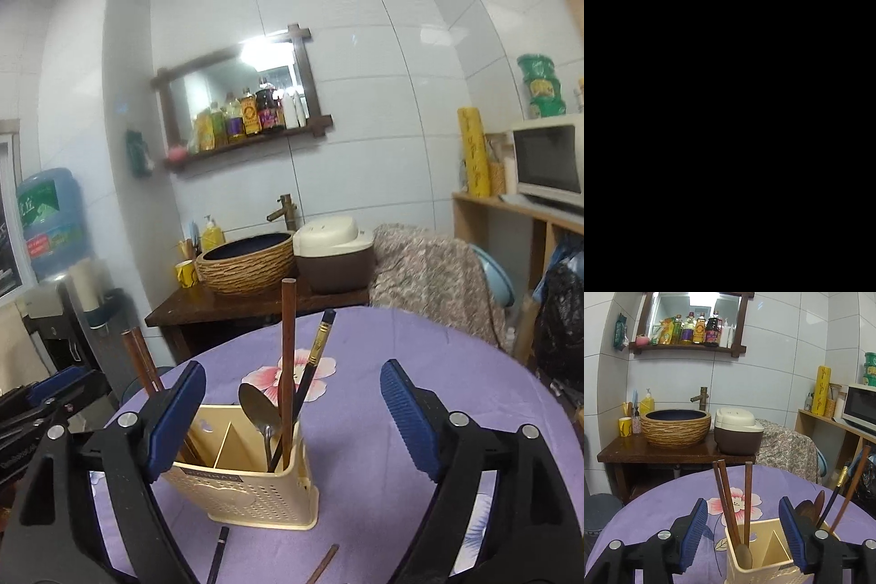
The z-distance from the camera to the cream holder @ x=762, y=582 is 15.6 cm.
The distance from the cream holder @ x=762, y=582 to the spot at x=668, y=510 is 31.7 cm.
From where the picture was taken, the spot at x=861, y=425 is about 80.2 cm away.
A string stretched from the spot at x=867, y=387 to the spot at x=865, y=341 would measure 46.2 cm.
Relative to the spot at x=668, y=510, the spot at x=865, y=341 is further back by 43.2 cm.
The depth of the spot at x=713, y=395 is 116.4 cm.
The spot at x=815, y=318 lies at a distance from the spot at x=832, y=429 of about 96.3 cm.
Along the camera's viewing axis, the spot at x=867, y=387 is 74.7 cm out.
